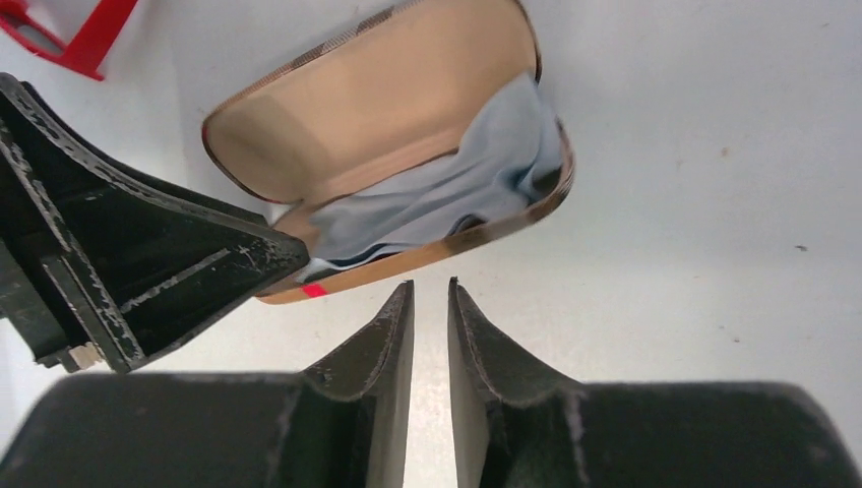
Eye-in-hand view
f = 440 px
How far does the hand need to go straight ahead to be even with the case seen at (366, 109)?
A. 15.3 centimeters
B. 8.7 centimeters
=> B
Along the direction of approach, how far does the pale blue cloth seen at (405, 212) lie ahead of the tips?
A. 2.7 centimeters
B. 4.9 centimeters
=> B
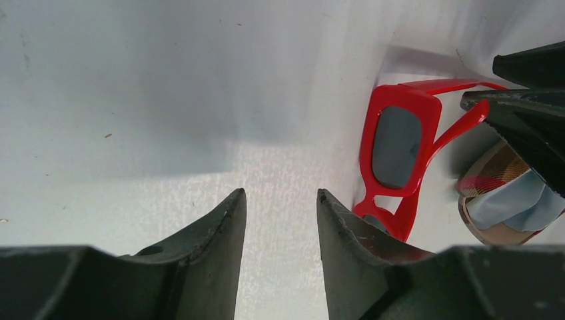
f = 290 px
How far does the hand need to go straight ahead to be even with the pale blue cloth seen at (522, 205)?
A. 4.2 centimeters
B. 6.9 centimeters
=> A
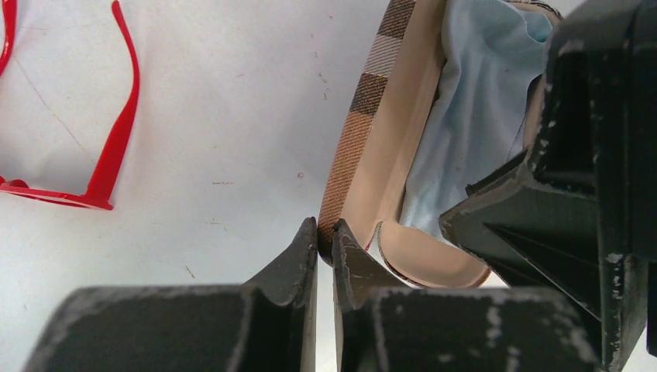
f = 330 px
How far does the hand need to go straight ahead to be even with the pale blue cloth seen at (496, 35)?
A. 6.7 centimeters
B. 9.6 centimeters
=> B
